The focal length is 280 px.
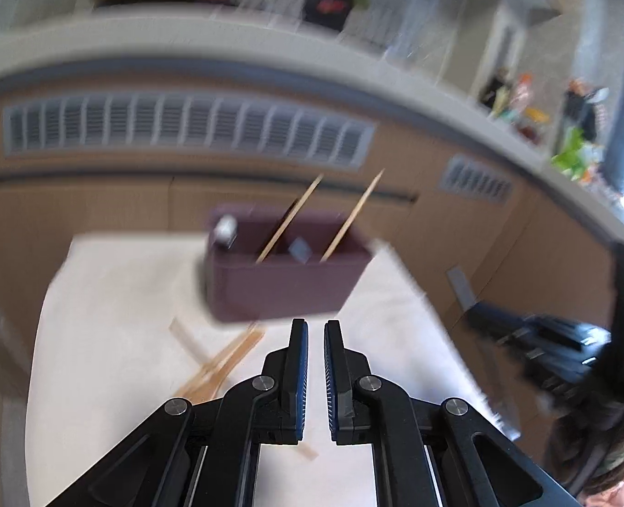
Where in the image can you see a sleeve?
(621, 499)

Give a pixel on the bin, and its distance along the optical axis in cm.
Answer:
[284, 277], 28.7 cm

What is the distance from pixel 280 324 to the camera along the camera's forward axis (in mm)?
340

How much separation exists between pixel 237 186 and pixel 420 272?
0.505m

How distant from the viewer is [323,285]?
32.0cm

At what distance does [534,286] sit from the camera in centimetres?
61.5

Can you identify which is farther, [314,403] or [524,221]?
[524,221]

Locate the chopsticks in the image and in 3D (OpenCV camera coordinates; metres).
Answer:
[225,360], at (-0.093, 0.114, 0.278)

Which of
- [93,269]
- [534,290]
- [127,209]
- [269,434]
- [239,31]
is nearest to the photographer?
[269,434]

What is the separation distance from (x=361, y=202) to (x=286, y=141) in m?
0.137

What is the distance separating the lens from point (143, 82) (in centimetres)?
25.8

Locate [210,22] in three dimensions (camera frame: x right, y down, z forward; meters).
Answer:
(-0.114, -0.260, 0.224)

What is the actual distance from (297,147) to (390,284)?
25.9cm

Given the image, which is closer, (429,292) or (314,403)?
(314,403)

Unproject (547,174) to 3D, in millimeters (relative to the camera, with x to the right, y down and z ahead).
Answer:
(635, -211, 542)

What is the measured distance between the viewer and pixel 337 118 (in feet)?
1.240

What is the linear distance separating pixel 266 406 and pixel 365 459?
0.763 ft

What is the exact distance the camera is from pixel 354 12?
0.680 metres

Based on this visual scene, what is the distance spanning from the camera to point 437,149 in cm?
46.3

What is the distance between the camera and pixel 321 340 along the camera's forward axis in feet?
1.102
